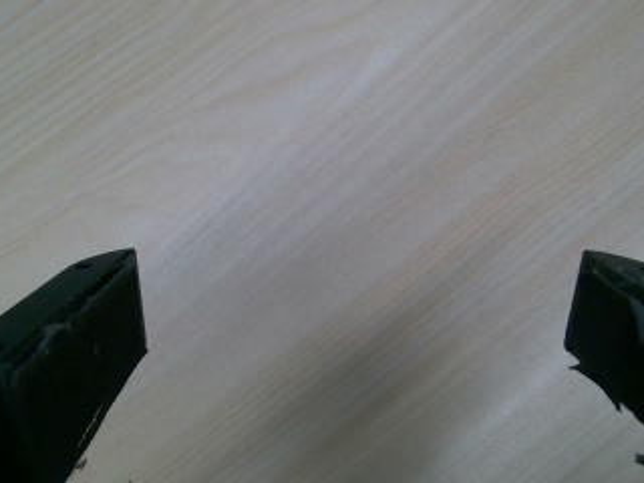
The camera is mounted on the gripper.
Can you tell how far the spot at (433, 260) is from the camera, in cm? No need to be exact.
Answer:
15 centimetres
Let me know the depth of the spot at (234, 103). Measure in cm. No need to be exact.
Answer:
17 centimetres
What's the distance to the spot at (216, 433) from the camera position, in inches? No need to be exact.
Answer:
6 inches
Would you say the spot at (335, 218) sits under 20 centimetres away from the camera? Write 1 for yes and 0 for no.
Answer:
1
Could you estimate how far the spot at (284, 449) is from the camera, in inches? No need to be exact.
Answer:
5 inches
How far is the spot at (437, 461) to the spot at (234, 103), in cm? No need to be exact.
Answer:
14 centimetres
